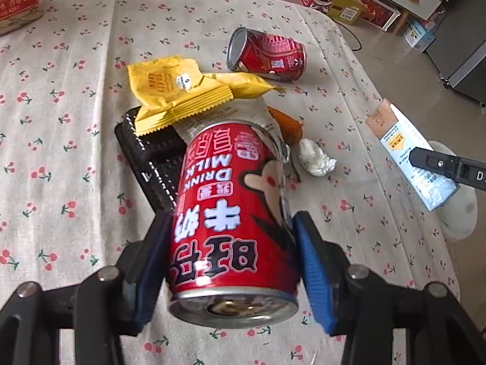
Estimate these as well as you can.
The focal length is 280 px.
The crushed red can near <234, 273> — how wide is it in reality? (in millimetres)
I'd say 44 millimetres.
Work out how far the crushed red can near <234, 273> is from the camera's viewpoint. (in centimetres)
I'd estimate 8.2 centimetres.
